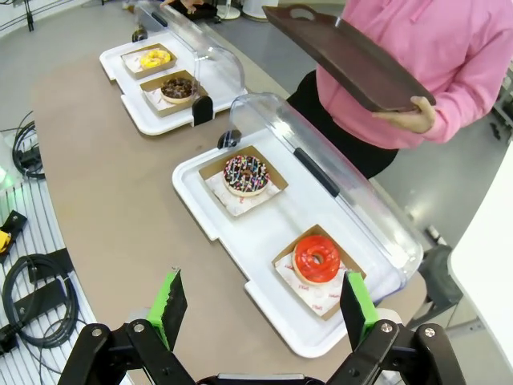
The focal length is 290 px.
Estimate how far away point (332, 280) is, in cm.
52.6
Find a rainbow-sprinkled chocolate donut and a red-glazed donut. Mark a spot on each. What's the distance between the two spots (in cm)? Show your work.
Rainbow-sprinkled chocolate donut: pixel (246, 176), depth ≈ 58.7 cm
Red-glazed donut: pixel (316, 260), depth ≈ 52.7 cm
Offset in the image plane ≈ 20.8 cm
Depth offset = 58.7 - 52.7 = 6.0 cm
Total distance = √(offset in the image plane² + depth offset²) = √(20.8² + 6.0²) = 21.6 cm
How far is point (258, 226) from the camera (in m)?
0.567
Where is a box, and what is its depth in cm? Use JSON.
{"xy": [316, 230], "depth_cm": 55.5}
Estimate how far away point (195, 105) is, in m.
0.642
